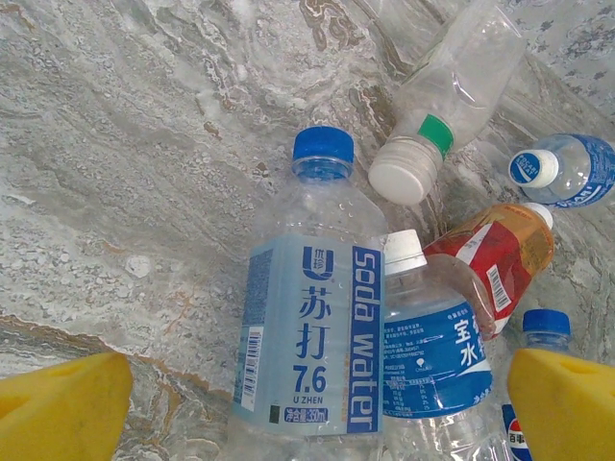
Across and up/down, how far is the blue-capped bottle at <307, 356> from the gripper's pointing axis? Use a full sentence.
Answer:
In the end effector's frame, pointing the fingers straight at the blue-capped bottle at <307, 356> calls for a shift of 3 mm left and 33 mm down.
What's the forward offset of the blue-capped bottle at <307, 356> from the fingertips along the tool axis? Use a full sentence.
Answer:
Measured along the approach axis, the fingertips are short of the blue-capped bottle at <307, 356> by 40 mm.
